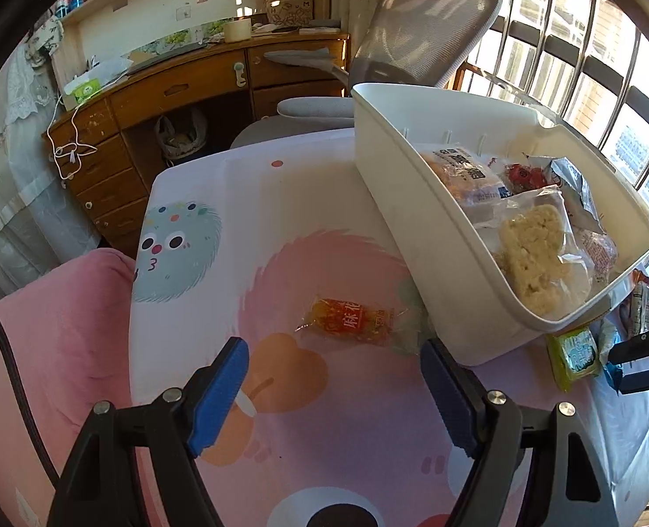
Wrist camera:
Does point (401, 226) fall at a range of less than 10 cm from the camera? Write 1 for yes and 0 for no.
0
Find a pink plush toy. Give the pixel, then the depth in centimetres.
The camera can't see the pink plush toy from here.
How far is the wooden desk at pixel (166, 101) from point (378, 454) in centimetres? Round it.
about 102 cm
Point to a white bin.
(425, 254)
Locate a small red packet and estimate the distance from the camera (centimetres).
(524, 176), 23 cm
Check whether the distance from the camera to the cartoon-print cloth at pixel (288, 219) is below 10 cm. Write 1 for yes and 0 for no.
0
